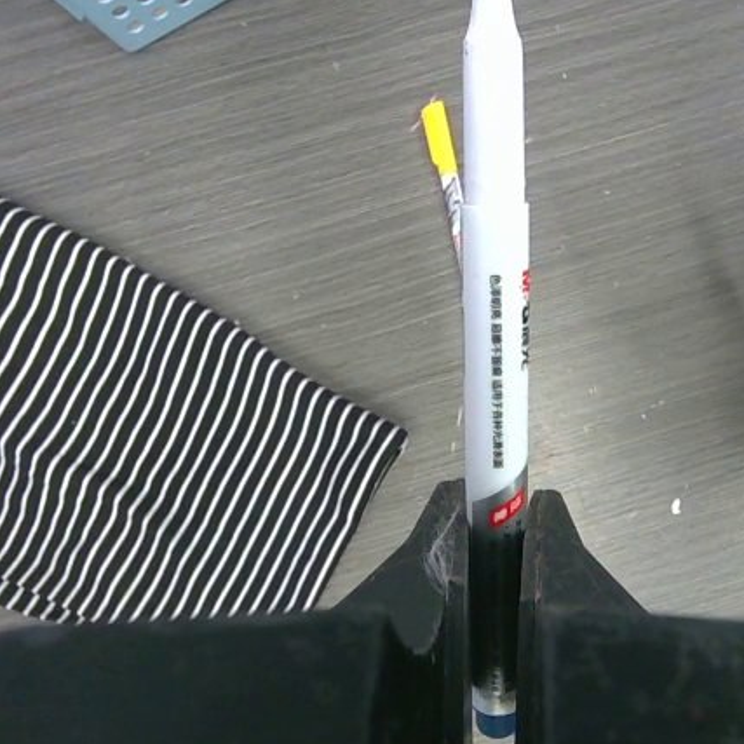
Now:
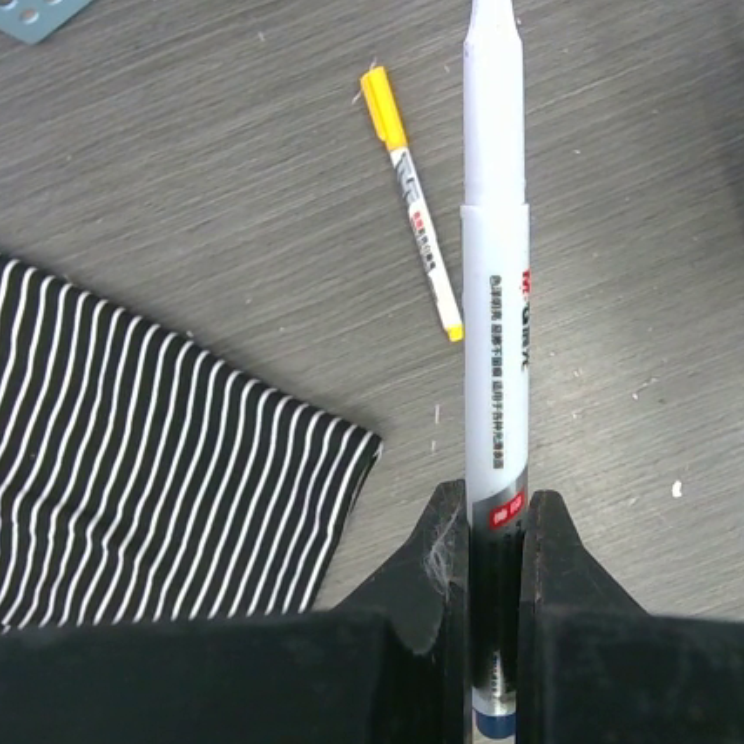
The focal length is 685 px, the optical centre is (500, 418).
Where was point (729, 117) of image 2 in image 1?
[742, 175]
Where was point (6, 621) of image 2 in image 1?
[21, 582]
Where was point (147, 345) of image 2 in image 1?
[198, 327]
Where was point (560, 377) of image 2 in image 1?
[575, 392]
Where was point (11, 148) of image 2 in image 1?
[95, 140]
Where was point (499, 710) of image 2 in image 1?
moved
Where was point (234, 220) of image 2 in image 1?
[291, 222]
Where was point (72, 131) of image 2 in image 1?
[153, 130]
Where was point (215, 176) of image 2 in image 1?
[279, 182]
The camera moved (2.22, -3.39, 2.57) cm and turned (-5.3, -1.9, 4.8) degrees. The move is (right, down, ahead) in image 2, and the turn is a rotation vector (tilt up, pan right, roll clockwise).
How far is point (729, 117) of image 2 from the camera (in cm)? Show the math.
Match in image 1: (742, 175)
Lens distortion: small
Corrected for the turn = (742, 175) rotated by (5.3, 1.9, -4.8) degrees = (753, 76)
Disparity in y = 76 - 117 = -41 px
Pixels from centre = 76 - 418 = -342 px
Depth = (focal length · move down - pixels from centre · move ahead) / disparity = (685 · (-3.39) - (-342) · 2.57) / (-41) = (-2322.15 - (-878.94)) / (-41) = -1443.21 / (-41) = 35.2 cm
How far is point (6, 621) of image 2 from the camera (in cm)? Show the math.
Match in image 1: (21, 582)
Lens distortion: too large to triangulate
Depth by eye ≈ 37.4 cm
